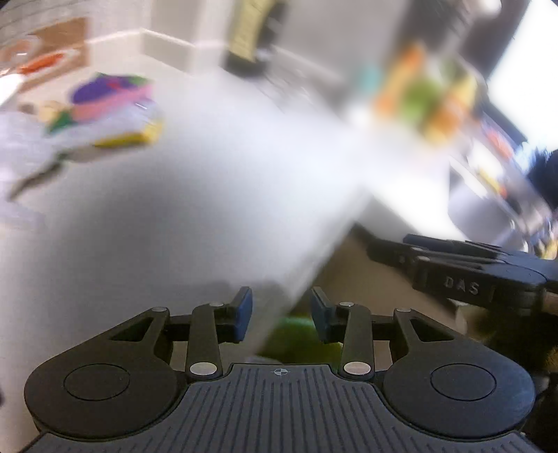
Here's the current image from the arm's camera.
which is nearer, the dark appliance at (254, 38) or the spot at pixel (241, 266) the spot at pixel (241, 266)
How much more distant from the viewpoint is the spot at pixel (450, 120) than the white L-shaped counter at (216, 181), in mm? approximately 247 mm
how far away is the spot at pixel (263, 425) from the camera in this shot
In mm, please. approximately 43 mm
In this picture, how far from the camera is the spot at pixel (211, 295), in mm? approximately 179 mm
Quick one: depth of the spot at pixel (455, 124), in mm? approximately 497 mm
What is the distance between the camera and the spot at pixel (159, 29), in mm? approximately 382 mm
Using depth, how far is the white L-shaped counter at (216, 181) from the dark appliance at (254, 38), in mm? approximately 321 mm
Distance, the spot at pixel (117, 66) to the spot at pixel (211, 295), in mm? approximately 493 mm
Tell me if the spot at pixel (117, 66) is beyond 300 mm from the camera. yes
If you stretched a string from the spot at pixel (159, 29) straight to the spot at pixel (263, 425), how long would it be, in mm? approximately 626 mm
